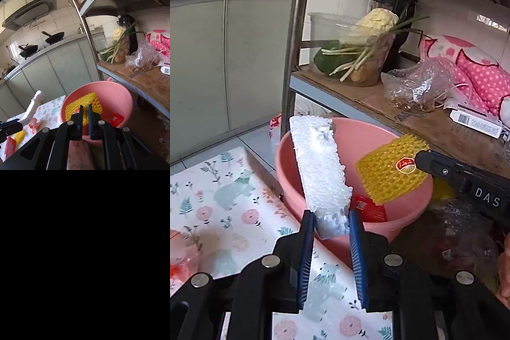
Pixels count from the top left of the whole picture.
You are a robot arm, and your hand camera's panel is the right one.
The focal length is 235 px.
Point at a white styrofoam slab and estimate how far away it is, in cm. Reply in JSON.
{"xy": [320, 166], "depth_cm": 14.6}
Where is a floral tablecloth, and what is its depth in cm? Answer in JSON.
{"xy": [243, 204], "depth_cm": 27.8}
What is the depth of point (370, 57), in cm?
50.2
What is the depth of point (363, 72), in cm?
52.4
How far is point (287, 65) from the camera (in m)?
0.578
